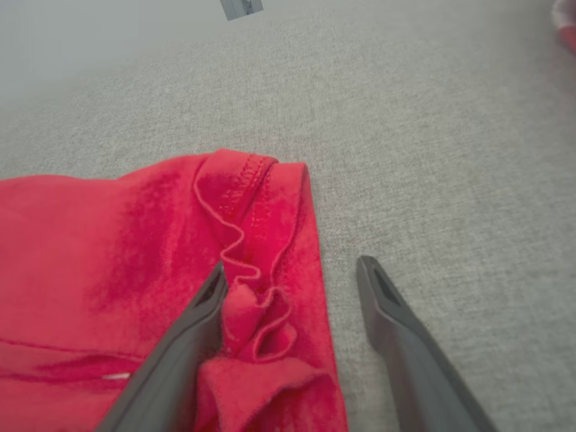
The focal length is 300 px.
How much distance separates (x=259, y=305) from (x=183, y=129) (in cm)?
12.1

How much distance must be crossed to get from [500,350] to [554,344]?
0.014 metres

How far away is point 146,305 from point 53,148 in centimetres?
16.7

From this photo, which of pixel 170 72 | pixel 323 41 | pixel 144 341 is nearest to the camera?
pixel 144 341

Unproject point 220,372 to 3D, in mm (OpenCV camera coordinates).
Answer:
(-17, 39, 71)

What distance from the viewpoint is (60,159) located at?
0.611 ft

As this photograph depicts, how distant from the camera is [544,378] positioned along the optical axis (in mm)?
69

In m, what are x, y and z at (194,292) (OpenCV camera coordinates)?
(-0.032, 0.026, 0.098)

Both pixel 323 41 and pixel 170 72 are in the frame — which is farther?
pixel 170 72

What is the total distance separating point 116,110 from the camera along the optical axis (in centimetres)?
20.8

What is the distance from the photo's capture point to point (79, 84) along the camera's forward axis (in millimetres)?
275

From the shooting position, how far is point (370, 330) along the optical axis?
82 mm

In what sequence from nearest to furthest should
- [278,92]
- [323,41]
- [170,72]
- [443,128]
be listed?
[443,128] → [278,92] → [323,41] → [170,72]

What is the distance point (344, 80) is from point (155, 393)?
0.499ft

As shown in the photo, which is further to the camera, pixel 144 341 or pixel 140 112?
pixel 140 112

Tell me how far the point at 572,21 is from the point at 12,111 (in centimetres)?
42.1

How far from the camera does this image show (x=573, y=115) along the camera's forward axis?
109mm

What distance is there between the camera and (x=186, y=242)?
0.105m

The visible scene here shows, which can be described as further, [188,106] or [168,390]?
[188,106]

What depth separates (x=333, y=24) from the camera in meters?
0.202

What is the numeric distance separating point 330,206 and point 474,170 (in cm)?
5.2

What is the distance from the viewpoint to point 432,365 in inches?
2.47

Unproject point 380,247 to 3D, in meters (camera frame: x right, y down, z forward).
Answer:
(0.030, 0.010, 0.097)
